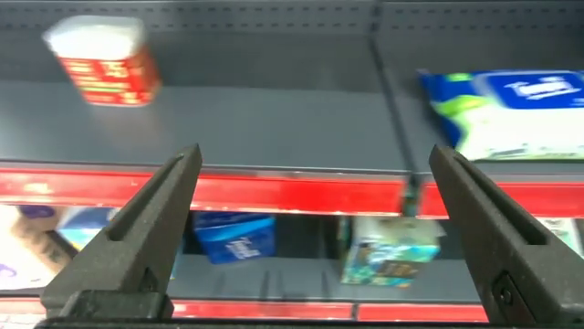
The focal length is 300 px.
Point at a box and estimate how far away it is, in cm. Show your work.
Position in the image: (234, 233)
Endpoints: (198, 238), (274, 238)
Size in the image = 274 - 198 = 76 px
Actual size: about 14.9 cm
Depth = focal length * actual size / size in the image = 300 * 14.9 / 76 = 58.8 cm
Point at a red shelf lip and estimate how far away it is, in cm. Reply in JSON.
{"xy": [349, 196], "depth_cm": 30.3}
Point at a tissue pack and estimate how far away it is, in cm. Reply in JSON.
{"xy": [509, 112], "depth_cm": 28.7}
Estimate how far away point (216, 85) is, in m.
0.396
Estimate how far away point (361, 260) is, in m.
0.543
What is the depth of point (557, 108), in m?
0.291
